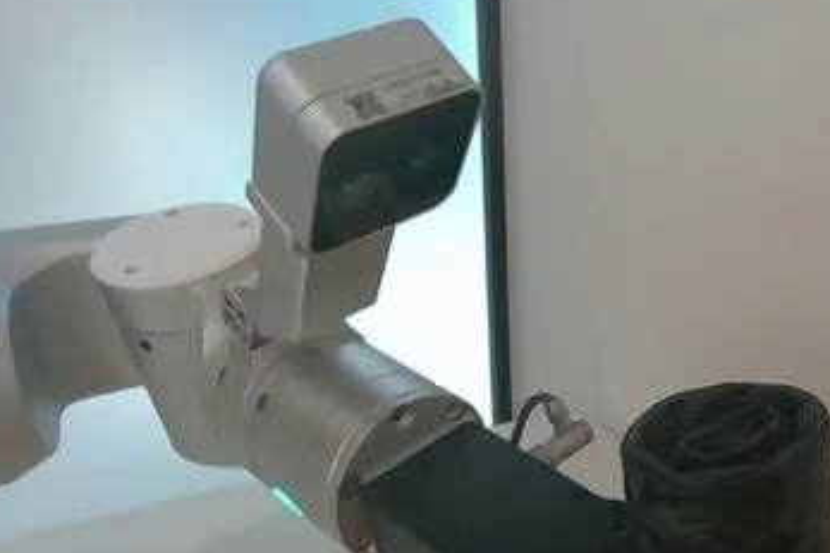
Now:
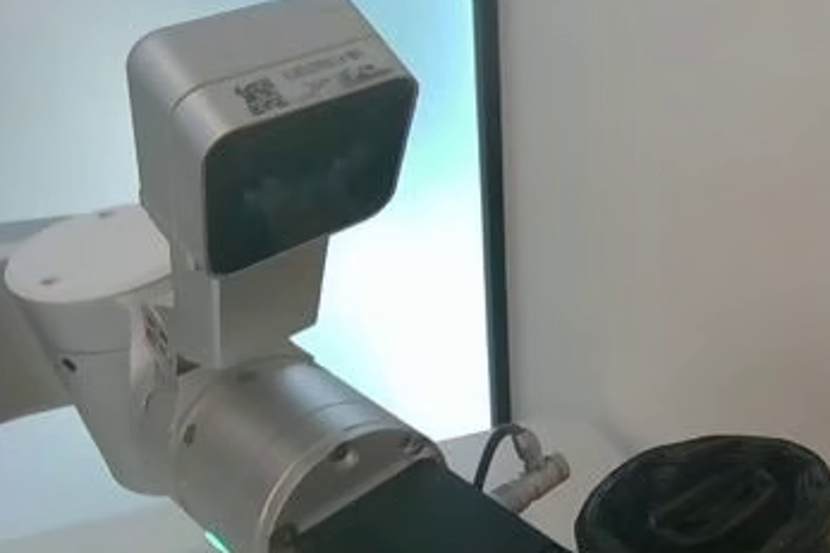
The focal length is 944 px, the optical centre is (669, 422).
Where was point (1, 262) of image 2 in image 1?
[83, 254]
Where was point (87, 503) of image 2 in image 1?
[123, 494]
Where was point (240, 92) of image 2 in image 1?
[350, 101]
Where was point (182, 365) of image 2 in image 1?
[257, 340]
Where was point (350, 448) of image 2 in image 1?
[406, 411]
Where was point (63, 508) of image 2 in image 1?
[93, 498]
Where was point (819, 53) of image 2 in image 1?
[807, 60]
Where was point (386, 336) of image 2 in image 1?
[394, 332]
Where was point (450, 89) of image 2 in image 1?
hidden
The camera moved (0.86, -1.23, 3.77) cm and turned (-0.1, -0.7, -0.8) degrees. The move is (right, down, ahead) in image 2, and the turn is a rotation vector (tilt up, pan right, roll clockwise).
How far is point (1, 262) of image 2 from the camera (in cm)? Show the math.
Match in image 1: (83, 254)
Lens distortion: too large to triangulate
Depth: about 29.7 cm
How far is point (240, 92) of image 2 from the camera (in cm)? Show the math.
Match in image 1: (350, 101)
Lens distortion: small
Corrected for the turn = (350, 101) rotated by (0.1, 0.7, 0.8) degrees = (367, 96)
Disparity in x = 367 - 240 = 127 px
Pixels from centre = 367 - 669 = -302 px
Depth = (focal length * move right - pixels from centre * move ahead) / disparity = (944 * 0.86 - (-302) * 3.77) / 127 = (811.84 - (-1138.54)) / 127 = 1950.38 / 127 = 15.4 cm
